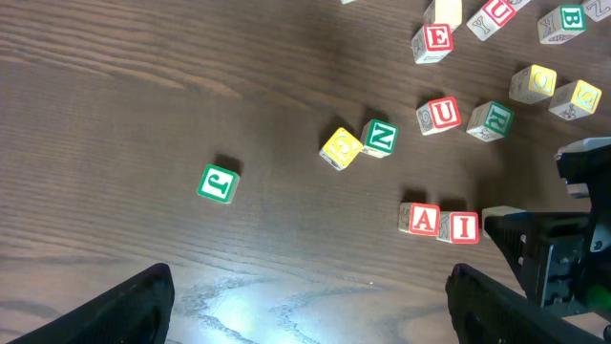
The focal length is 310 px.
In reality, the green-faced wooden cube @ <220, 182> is 3.3 cm wide.
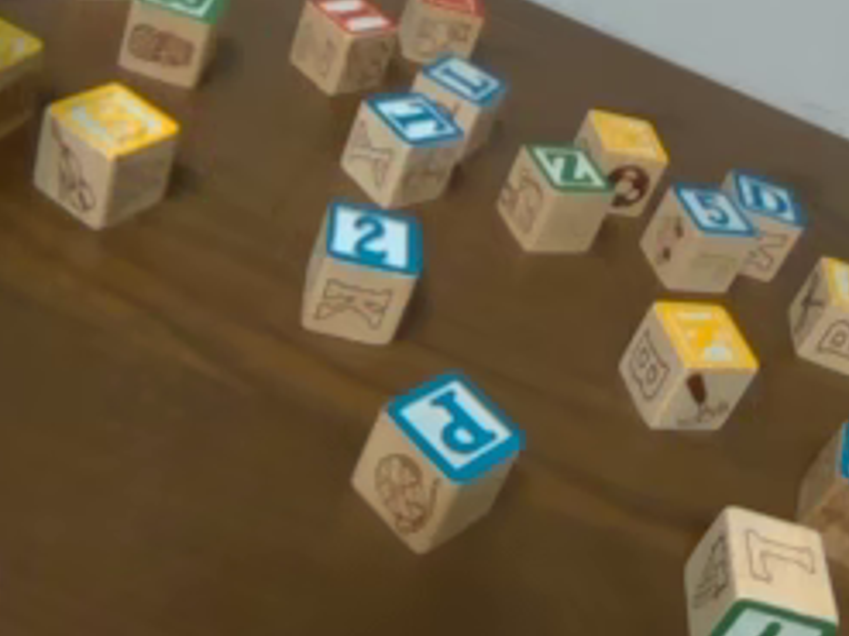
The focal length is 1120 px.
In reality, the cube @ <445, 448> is 4.1 cm wide.
